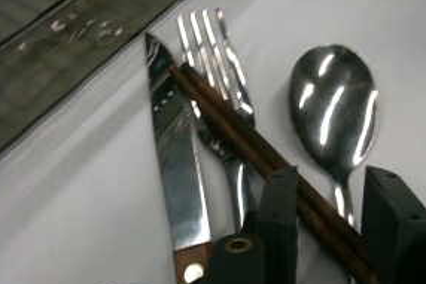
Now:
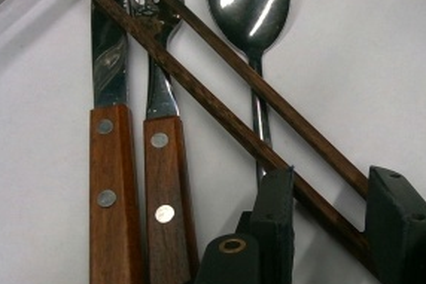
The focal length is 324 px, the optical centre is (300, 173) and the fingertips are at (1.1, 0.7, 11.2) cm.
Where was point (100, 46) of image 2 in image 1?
[171, 165]
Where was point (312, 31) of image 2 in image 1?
[398, 149]
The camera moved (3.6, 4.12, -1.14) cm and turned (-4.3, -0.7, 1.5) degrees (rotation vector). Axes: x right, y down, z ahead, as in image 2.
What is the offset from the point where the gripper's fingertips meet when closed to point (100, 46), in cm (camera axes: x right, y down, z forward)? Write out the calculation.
Same point in image 1: (171, 165)
Lens distortion: small
Corrected for the turn = (171, 165) rotated by (4.3, 0.7, -1.5) degrees = (175, 144)
Disparity in y = 144 - 46 = 98 px
Pixels from centre = 144 - 173 = -29 px
Depth = (focal length * move down - pixels from centre * move ahead) / disparity = (324 * 4.12 - (-29) * (-1.14)) / 98 = (1334.88 - 33.06) / 98 = 1301.82 / 98 = 13.3 cm
Right of the camera = (x - centre x) * depth / focal length = (100 - 300) * 13.3 / 324 = -8.2 cm
Down from the camera = (y - centre y) * depth / focal length = (46 - 173) * 13.3 / 324 = -5.2 cm
From the fingertips = (right, down, depth) - fingertips = (-8.2, -5.2, 13.3) - (1.1, 0.7, 11.2) = (-9.3, -5.9, 2.1) cm
Between the fingers? no
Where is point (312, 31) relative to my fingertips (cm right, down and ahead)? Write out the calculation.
Same point in image 1: (398, 149)
Lens distortion: small
Corrected for the turn = (398, 149) rotated by (4.3, 0.7, -1.5) degrees = (402, 122)
Disparity in y = 122 - 31 = 91 px
Pixels from centre = 122 - 173 = -51 px
Depth = (focal length * move down - pixels from centre * move ahead) / disparity = (324 * 4.12 - (-51) * (-1.14)) / 91 = (1334.88 - 58.14) / 91 = 1276.74 / 91 = 14.0 cm
Right of the camera = (x - centre x) * depth / focal length = (312 - 300) * 14.0 / 324 = 0.5 cm
Down from the camera = (y - centre y) * depth / focal length = (31 - 173) * 14.0 / 324 = -6.1 cm
From the fingertips = (right, down, depth) - fingertips = (0.5, -6.1, 14.0) - (1.1, 0.7, 11.2) = (-0.6, -6.8, 2.8) cm
Between the fingers? no
